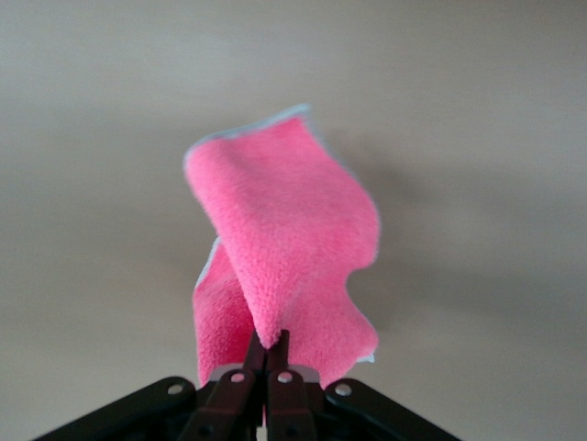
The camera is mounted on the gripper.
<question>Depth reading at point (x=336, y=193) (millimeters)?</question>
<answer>189 millimeters</answer>
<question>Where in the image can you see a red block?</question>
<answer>no red block in this image</answer>
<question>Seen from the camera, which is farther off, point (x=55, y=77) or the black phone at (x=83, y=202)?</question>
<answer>no black phone visible</answer>
